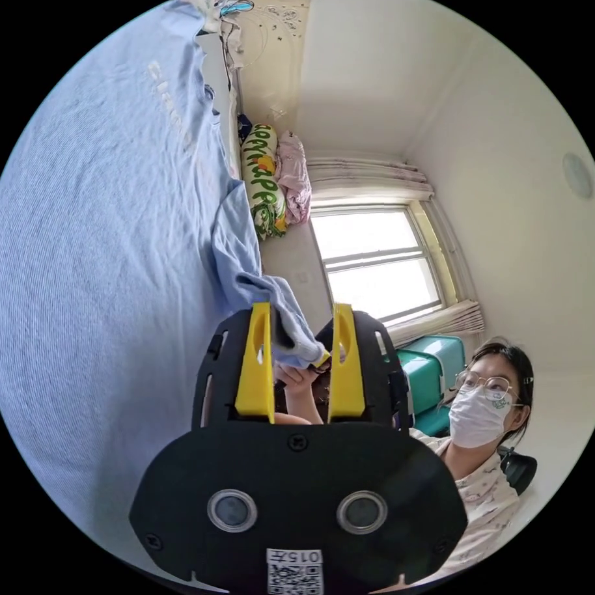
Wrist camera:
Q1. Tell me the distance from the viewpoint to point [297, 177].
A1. around 209.7 cm

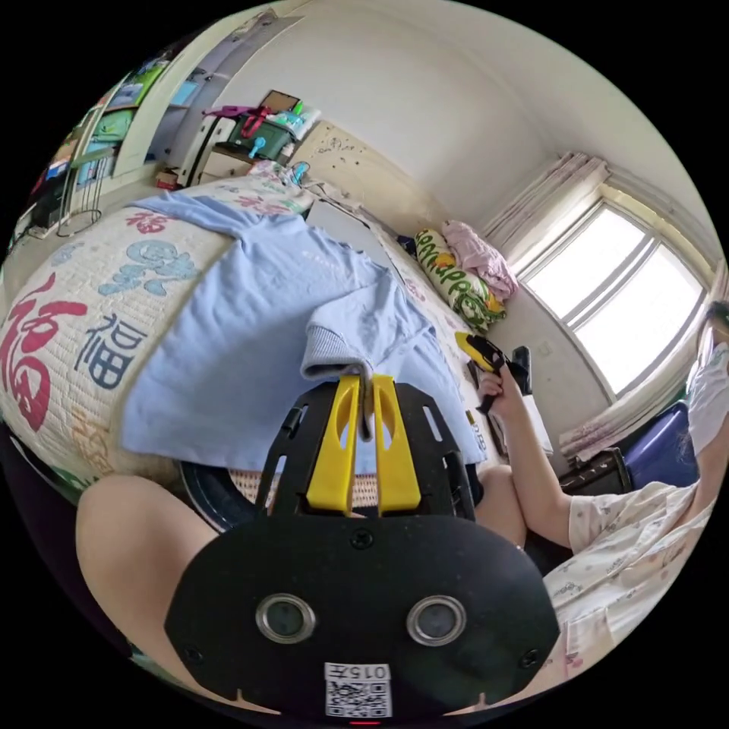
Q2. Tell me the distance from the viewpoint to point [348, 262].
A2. around 100.1 cm

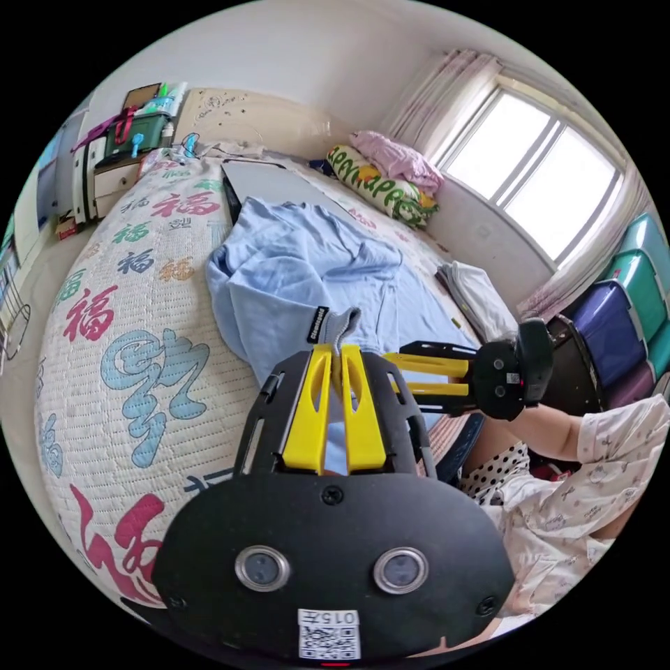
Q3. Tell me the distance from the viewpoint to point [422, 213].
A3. around 225.1 cm

